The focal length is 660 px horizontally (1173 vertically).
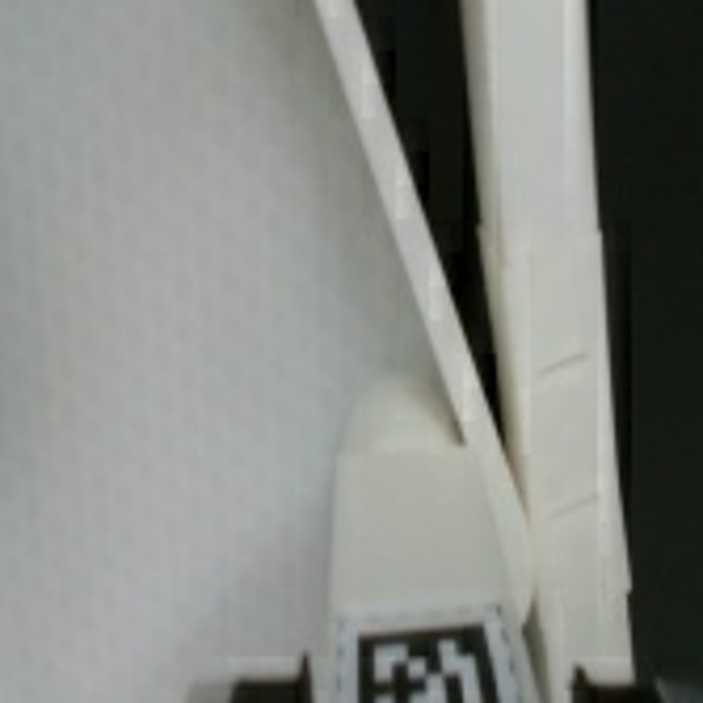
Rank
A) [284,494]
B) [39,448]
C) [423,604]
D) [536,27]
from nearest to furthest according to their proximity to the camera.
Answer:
[423,604]
[536,27]
[39,448]
[284,494]

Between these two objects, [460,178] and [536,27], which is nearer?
[536,27]

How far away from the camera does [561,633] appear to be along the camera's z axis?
0.155 meters

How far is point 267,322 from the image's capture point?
171 millimetres

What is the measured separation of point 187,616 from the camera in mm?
184

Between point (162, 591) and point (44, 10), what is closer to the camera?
point (44, 10)

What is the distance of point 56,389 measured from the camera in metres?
0.154

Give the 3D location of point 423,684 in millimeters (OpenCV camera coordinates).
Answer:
(10, 26, 93)

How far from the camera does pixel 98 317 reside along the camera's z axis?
0.512 feet

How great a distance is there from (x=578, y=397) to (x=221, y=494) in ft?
0.304

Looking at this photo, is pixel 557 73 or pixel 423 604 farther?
pixel 557 73

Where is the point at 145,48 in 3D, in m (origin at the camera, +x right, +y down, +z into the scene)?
(-0.048, -0.040, 0.161)

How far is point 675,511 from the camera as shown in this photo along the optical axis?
0.594ft

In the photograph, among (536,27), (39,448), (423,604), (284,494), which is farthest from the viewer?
(284,494)

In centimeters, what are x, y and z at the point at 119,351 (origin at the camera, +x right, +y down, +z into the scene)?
(-5.3, 0.0, 15.9)

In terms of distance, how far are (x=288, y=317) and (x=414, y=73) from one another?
0.047 meters

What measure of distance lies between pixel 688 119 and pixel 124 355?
14.2 centimetres

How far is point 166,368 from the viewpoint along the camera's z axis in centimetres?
16.9

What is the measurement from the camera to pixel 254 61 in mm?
161

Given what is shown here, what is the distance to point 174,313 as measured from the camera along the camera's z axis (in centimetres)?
16.7

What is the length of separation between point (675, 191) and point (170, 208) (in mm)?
127

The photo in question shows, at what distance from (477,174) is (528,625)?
6.4 cm

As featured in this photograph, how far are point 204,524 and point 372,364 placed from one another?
5.1 cm
